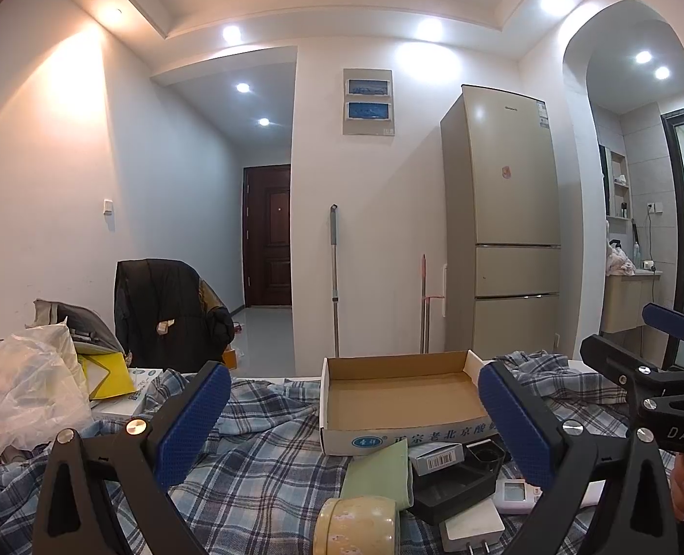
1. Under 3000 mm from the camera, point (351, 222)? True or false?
true
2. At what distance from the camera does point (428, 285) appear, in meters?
approximately 1.781 m
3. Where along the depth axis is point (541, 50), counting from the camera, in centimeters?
approximately 129.7 cm
